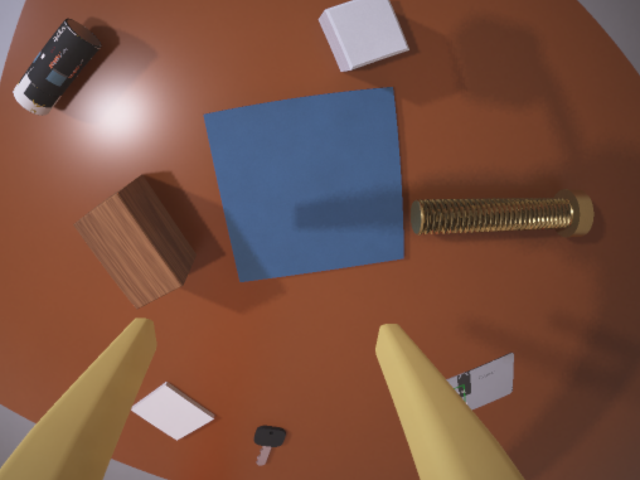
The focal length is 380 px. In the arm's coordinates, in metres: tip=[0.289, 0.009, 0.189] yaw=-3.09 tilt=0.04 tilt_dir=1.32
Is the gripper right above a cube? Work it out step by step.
Cube: pixel (363, 30)
Going straight down, the gripper lands at: (271, 220)
Offset right in the picture: about 0.038 m
Offset up in the picture: about 0.102 m
Picture right, in the arm's axes = (cos(yaw), sin(yaw)) = (cos(-3.09), sin(-3.09)) = (-0.999, -0.052)
Picture up, in the arm's axes = (-sin(yaw), cos(yaw)) = (0.052, -0.999)
Move = offset right * picture right + offset up * picture up = 0.038 * (-0.999, -0.052) + 0.102 * (0.052, -0.999) = (-0.033, -0.104) m
Target = tip + move = (0.289, 0.009) + (-0.033, -0.104) = (0.256, -0.095) m
Distance to move = sqrt((-0.033)^2 + (-0.104)^2) = 0.109 m
Lined up (within 0.02 m)? 0.109 >= 0.02, so no
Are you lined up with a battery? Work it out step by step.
Battery: pixel (56, 67)
Going straight down, the gripper lands at: (271, 220)
Offset right in the picture: about -0.112 m
Offset up in the picture: about 0.090 m
Picture right, in the arm's axes = (cos(yaw), sin(yaw)) = (cos(-3.09), sin(-3.09)) = (-0.999, -0.052)
Picture up, in the arm's axes = (-sin(yaw), cos(yaw)) = (0.052, -0.999)
Move = offset right * picture right + offset up * picture up = -0.112 * (-0.999, -0.052) + 0.090 * (0.052, -0.999) = (0.117, -0.084) m
Target = tip + move = (0.289, 0.009) + (0.117, -0.084) = (0.406, -0.075) m
Distance to move = sqrt(0.117^2 + (-0.084)^2) = 0.144 m
Lined up (within 0.02 m)? 0.144 >= 0.02, so no
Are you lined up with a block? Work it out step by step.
Block: pixel (137, 243)
Going straight down, the gripper lands at: (271, 220)
Offset right in the picture: about -0.066 m
Offset up in the picture: about -0.001 m
Picture right, in the arm's axes = (cos(yaw), sin(yaw)) = (cos(-3.09), sin(-3.09)) = (-0.999, -0.052)
Picture up, in the arm's axes = (-sin(yaw), cos(yaw)) = (0.052, -0.999)
Move = offset right * picture right + offset up * picture up = -0.066 * (-0.999, -0.052) + (-0.001) * (0.052, -0.999) = (0.066, 0.004) m
Target = tip + move = (0.289, 0.009) + (0.066, 0.004) = (0.355, 0.013) m
Distance to move = sqrt(0.066^2 + 0.004^2) = 0.066 m
Lined up (within 0.02 m)? 0.066 >= 0.02, so no
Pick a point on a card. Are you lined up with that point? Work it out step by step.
Card: pixel (485, 382)
Going straight down, the gripper lands at: (271, 220)
Offset right in the picture: about 0.183 m
Offset up in the picture: about -0.136 m
Picture right, in the arm's axes = (cos(yaw), sin(yaw)) = (cos(-3.09), sin(-3.09)) = (-0.999, -0.052)
Picture up, in the arm's axes = (-sin(yaw), cos(yaw)) = (0.052, -0.999)
Move = offset right * picture right + offset up * picture up = 0.183 * (-0.999, -0.052) + (-0.136) * (0.052, -0.999) = (-0.190, 0.126) m
Target = tip + move = (0.289, 0.009) + (-0.190, 0.126) = (0.099, 0.135) m
Distance to move = sqrt((-0.190)^2 + 0.126^2) = 0.228 m
Lined up (within 0.02 m)? 0.228 >= 0.02, so no
